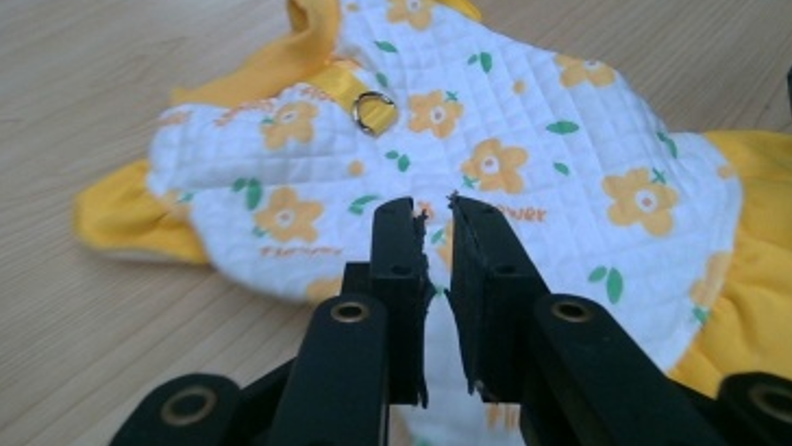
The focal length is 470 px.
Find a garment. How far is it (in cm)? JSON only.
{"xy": [525, 129], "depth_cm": 21.4}
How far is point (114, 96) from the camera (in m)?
0.26
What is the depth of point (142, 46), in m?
0.28
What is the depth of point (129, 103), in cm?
25.7
